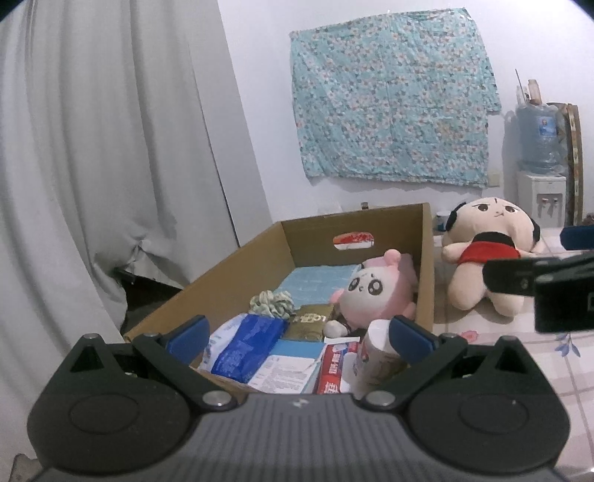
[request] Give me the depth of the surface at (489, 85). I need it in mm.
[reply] About 1108 millimeters from the camera.
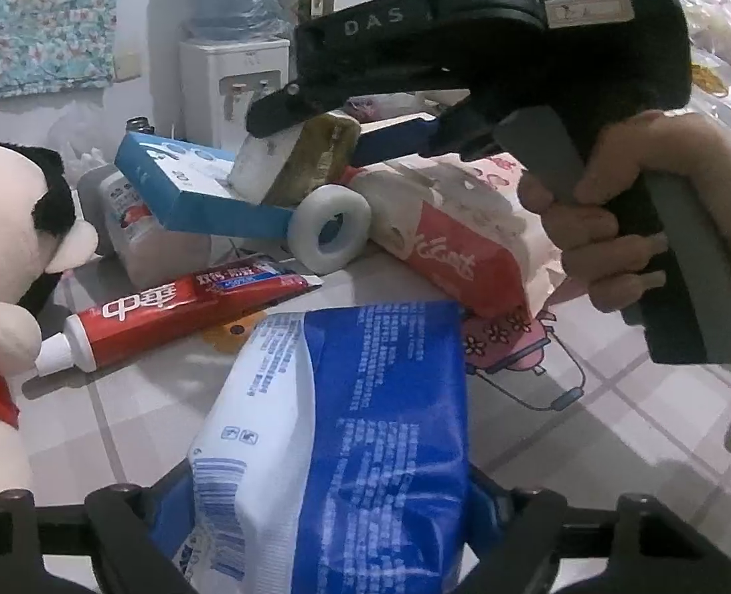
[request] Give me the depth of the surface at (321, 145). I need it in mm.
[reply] About 252 millimeters from the camera.
